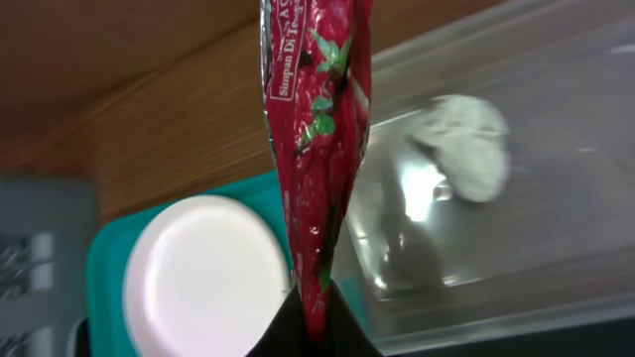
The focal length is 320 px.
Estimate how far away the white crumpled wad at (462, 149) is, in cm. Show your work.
True size ≈ 7.0 cm
Edge pixels: (440, 168), (503, 117)
Size in the image = √((503 − 440)² + (168 − 117)²) = 81 px
Distance = focal length × true size / size in the image = 320 × 7.0 / 81 = 27.7 cm
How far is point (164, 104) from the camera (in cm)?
39.6
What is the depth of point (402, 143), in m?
0.30
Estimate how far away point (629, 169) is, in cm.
25.3
